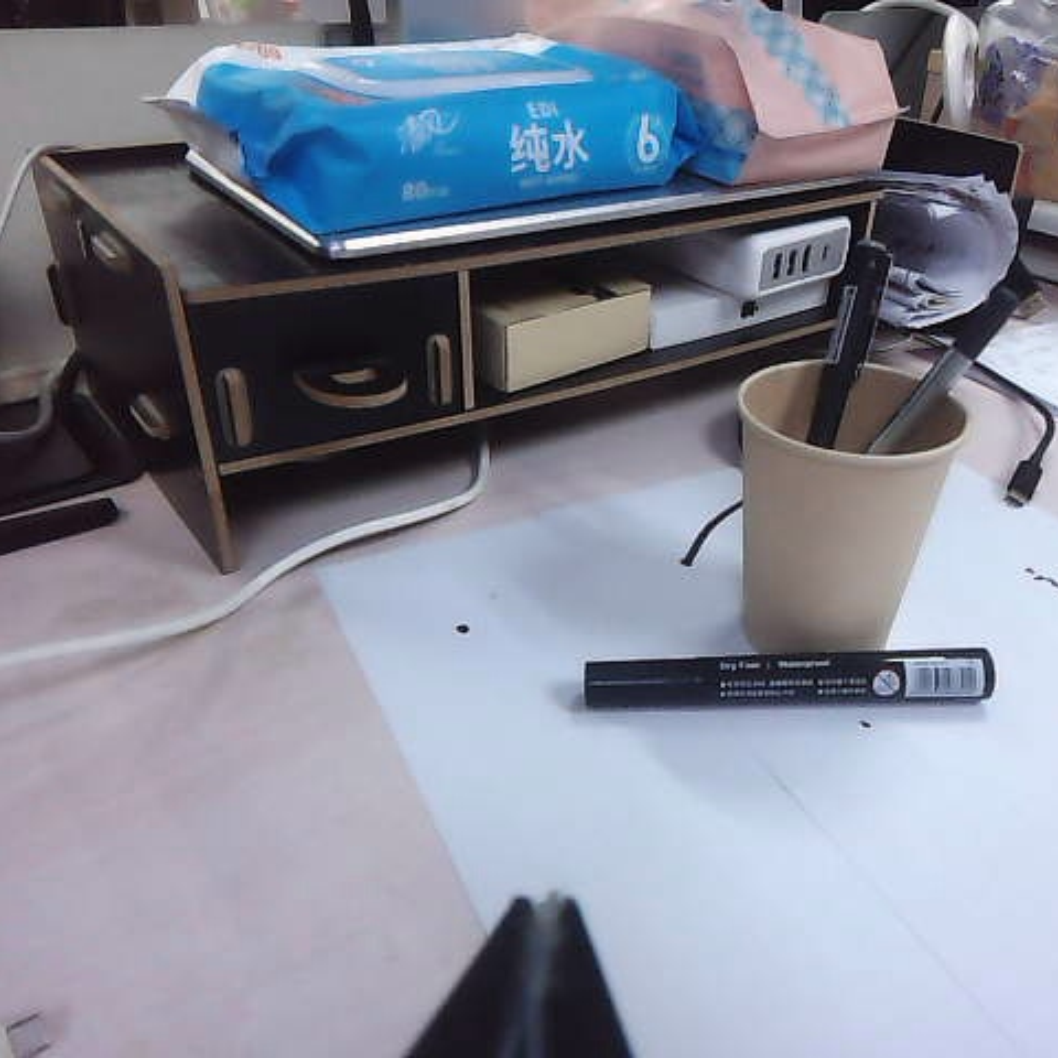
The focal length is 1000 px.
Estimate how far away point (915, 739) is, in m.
0.328
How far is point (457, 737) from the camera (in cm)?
31.9
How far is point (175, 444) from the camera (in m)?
0.385
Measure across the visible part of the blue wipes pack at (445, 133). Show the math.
Real size ≈ 21.5 cm
Endpoints: (189, 142), (694, 125)
Size in pixels = sqrt((694 - 189)^2 + (142 - 125)^2) = 505 px
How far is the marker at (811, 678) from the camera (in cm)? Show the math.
Real size ≈ 13.6 cm
Endpoints: (584, 682), (992, 675)
Size in pixels = sqrt((992 - 584)^2 + (682 - 675)^2) = 408 px
Depth = focal length * real size / size in pixels = 1000 * 13.6 / 408 = 33.3 cm
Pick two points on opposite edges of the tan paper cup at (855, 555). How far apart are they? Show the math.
Real size ≈ 9.0 cm
Endpoints: (852, 396), (858, 650)
Size in pixels = sqrt((858 - 852)^2 + (650 - 396)^2) = 254 px
